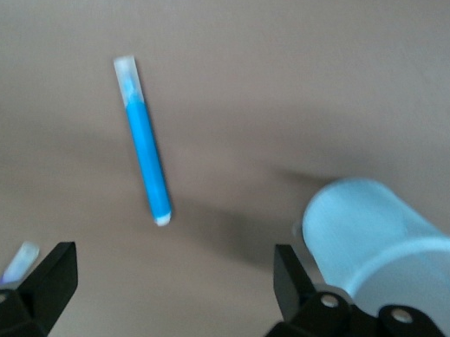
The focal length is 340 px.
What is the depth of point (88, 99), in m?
0.263
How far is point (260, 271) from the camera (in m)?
0.286
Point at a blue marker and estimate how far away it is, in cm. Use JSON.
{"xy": [125, 64], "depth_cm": 25.2}
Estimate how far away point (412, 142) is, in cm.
25.5
